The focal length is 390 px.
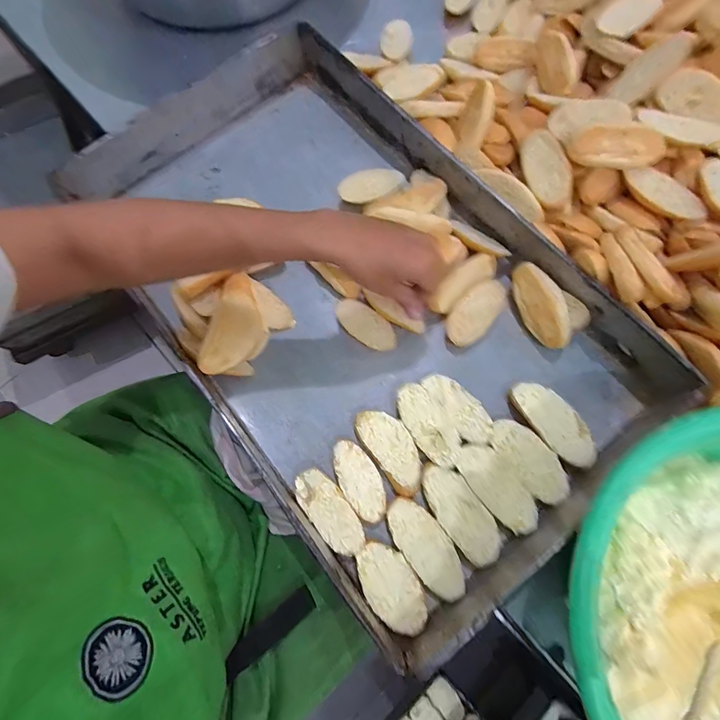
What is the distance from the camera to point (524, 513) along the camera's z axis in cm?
37.2

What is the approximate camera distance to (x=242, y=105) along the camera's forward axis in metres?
0.523

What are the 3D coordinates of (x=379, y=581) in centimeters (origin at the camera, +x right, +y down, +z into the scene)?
(1.8, 19.8, 35.6)

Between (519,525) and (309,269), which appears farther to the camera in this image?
(309,269)

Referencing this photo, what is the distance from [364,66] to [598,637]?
653mm

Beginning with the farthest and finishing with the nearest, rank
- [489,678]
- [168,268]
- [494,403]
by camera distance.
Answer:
[489,678], [494,403], [168,268]

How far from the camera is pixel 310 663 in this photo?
381mm

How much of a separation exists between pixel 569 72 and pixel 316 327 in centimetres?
43.4

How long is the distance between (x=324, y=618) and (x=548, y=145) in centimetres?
52.8

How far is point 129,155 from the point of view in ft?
1.559

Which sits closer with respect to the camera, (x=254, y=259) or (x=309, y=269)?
(x=254, y=259)

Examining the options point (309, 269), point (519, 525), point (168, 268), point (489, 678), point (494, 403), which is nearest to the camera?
point (168, 268)

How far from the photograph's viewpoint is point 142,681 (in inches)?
8.02

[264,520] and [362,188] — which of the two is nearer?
[264,520]

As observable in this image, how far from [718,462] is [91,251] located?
1.748ft

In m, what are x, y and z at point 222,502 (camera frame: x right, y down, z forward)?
(-0.131, 0.136, 0.376)

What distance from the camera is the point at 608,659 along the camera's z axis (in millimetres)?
261

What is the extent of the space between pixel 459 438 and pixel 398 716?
60.5 centimetres

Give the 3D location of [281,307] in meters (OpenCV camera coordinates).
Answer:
(-0.089, -0.060, 0.448)

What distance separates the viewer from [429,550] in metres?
0.365

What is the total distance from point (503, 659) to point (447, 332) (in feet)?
2.496

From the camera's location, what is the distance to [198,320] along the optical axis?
1.387ft

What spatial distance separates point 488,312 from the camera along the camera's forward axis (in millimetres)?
433
